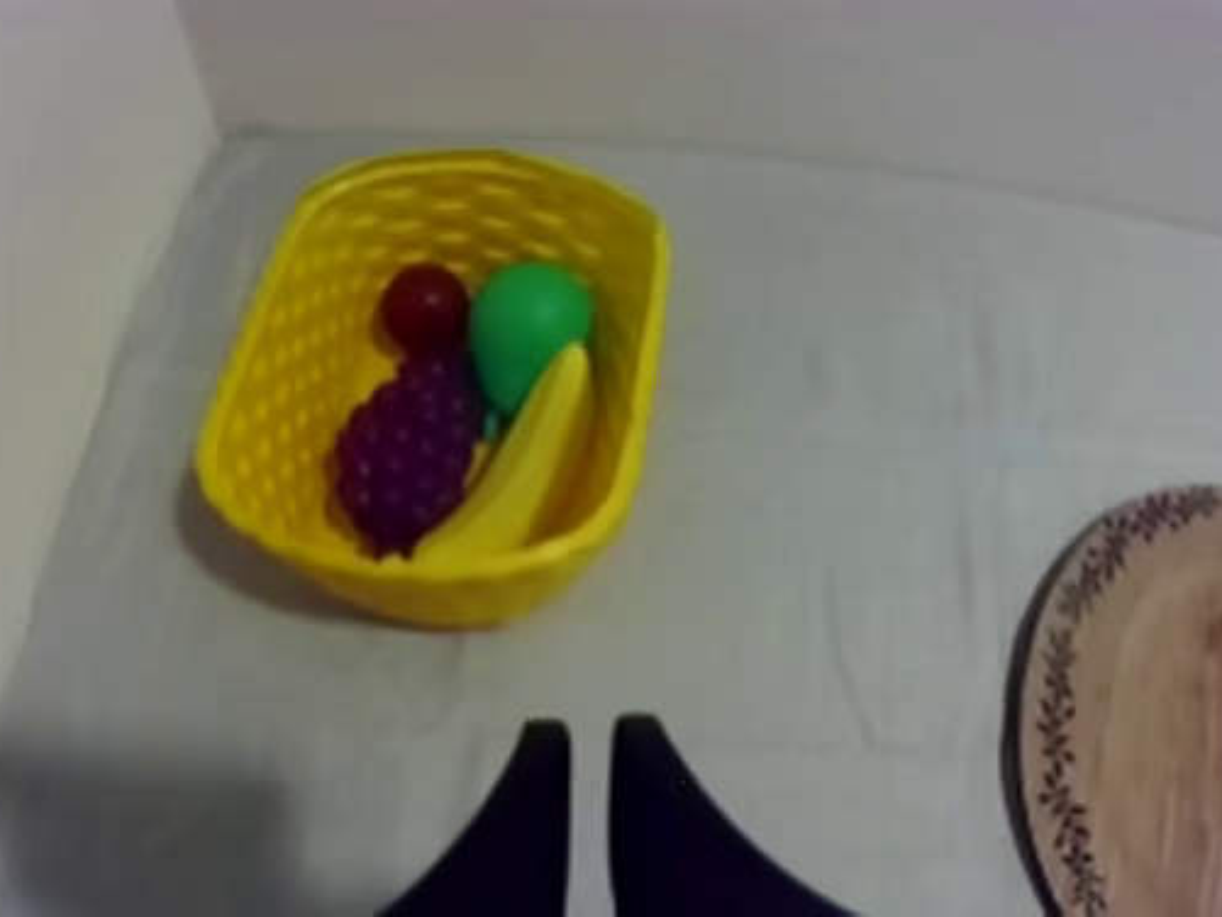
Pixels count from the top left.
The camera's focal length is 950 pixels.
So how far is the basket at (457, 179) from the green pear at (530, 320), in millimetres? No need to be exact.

Around 85 mm

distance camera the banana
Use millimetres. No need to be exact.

Around 442 mm

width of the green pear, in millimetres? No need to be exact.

Around 72 mm

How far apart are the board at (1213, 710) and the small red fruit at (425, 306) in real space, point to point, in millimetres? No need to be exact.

Around 481 mm

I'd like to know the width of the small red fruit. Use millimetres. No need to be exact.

Around 48 mm

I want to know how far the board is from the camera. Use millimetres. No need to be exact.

Around 412 mm

